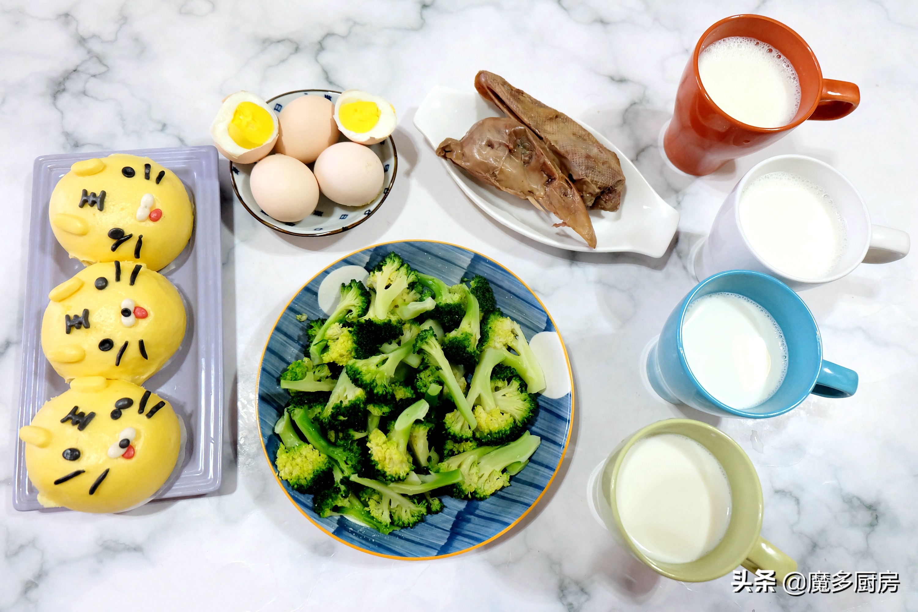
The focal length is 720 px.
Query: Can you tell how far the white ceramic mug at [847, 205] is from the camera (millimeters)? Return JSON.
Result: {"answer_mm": 494}
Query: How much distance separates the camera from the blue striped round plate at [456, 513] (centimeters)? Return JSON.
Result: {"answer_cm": 47.7}
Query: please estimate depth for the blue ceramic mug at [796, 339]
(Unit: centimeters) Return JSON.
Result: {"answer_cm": 47.2}
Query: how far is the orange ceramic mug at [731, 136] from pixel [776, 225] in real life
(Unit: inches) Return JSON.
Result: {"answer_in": 2.8}
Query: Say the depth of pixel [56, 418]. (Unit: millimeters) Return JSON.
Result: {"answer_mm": 453}
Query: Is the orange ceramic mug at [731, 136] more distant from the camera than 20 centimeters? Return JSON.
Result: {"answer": true}
